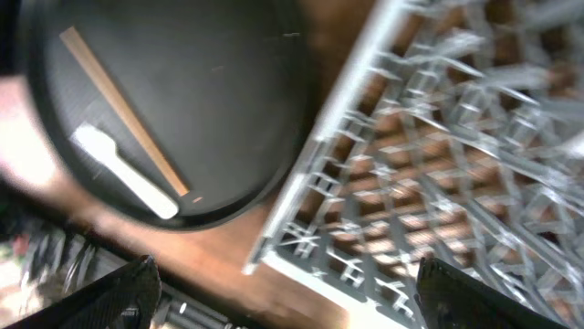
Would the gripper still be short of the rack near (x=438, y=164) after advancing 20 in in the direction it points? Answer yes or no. No
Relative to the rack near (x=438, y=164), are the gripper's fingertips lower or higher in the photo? The gripper's fingertips are lower in the photo.
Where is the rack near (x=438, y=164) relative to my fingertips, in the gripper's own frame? Using the gripper's own axes, the move from the fingertips to the rack near (x=438, y=164) is 6.0 in right, 2.2 in down and 8.1 in forward.
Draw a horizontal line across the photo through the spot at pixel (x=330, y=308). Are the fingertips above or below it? In the photo, the fingertips are above the spot at pixel (x=330, y=308).
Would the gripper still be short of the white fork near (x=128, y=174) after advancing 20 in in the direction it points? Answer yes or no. No
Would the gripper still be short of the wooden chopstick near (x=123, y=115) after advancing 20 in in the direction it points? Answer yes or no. No
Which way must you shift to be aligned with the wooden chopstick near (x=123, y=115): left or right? Left, I think.
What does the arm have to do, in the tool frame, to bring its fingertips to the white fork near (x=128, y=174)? The TCP reaches the white fork near (x=128, y=174) after a tool-frame translation of 8.4 in left, 4.0 in down and 10.7 in forward.
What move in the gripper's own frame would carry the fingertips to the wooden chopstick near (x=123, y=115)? Shift 8.3 in left, 1.1 in down and 11.4 in forward.
